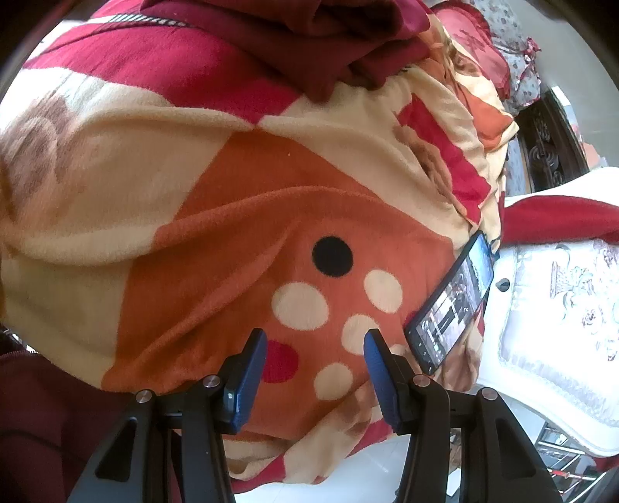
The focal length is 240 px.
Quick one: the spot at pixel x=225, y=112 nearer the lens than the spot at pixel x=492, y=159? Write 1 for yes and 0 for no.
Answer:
1
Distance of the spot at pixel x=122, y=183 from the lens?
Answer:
8 centimetres
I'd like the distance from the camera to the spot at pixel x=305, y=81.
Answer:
13 centimetres
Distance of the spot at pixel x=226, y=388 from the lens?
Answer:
7 centimetres
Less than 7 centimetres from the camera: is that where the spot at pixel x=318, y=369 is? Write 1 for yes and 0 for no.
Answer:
0
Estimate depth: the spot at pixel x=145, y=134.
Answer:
8 centimetres
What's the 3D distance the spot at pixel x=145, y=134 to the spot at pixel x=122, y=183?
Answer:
3 centimetres
